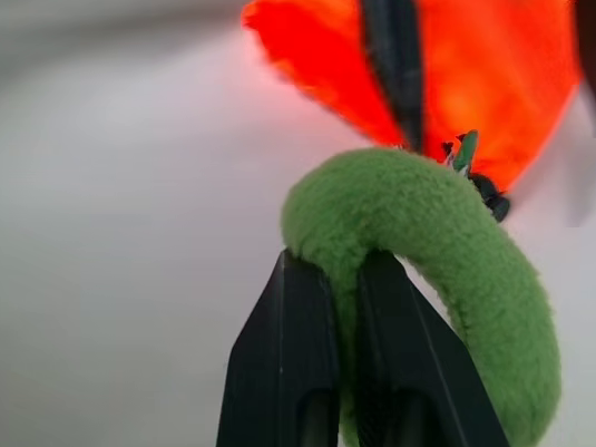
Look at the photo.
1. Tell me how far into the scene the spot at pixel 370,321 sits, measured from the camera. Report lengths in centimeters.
Somewhere near 6.7 cm.
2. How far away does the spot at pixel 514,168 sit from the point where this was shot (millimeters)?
Maybe 198 mm.
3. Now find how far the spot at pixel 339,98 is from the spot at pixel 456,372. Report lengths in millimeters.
The distance is about 161 mm.
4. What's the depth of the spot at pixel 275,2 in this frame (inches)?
I'd estimate 6.9 in.
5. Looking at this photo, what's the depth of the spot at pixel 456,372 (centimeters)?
Roughly 6.3 cm from the viewpoint.
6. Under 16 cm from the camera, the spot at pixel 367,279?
yes
